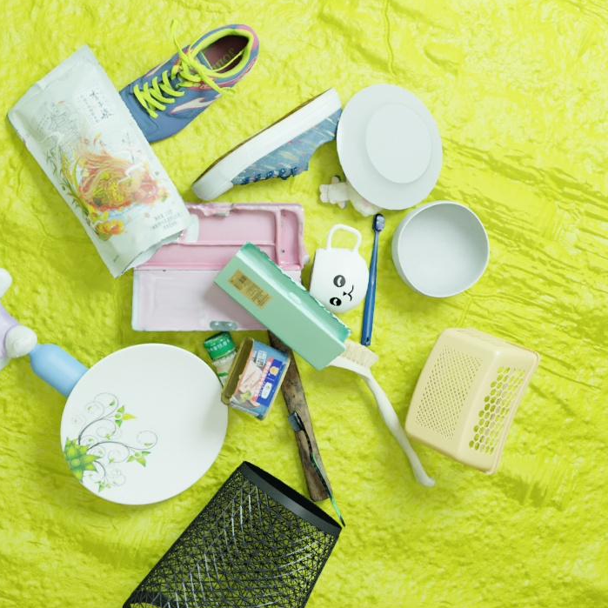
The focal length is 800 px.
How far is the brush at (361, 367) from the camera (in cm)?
114.6
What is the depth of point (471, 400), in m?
1.063
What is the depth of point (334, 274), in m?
1.048
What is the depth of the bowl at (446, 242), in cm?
111.9
